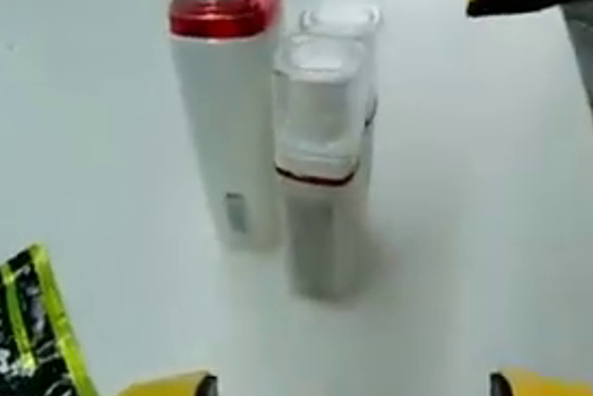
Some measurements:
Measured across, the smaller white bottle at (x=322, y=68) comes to 3.1 cm.
